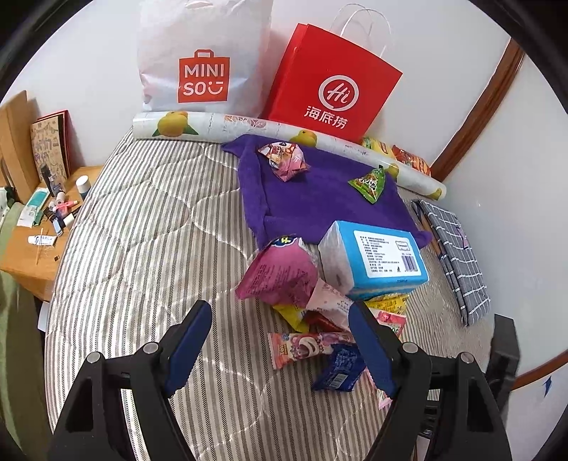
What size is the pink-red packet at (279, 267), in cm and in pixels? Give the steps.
Physical size: about 7.2 cm
Opposite edges: (272, 305), (286, 236)
Apparent size = sqrt((286 - 272)^2 + (305 - 236)^2) = 70 px
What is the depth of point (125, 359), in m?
0.06
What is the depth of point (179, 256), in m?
0.23
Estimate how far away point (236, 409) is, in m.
0.16
